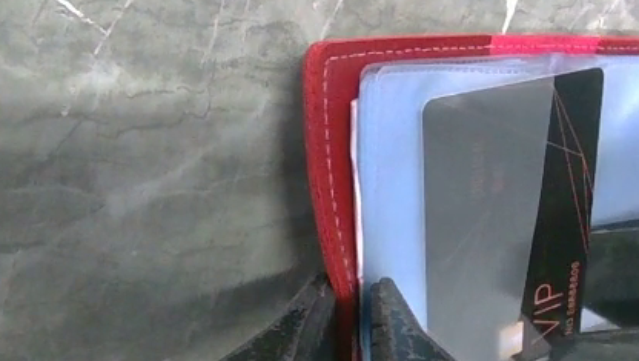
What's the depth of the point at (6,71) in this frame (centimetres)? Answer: 11.6
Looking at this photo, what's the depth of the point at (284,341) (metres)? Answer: 0.102
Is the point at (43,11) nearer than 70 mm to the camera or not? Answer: no
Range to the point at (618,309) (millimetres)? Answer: 188
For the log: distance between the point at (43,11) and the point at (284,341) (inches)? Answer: 2.7
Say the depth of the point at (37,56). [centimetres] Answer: 11.7
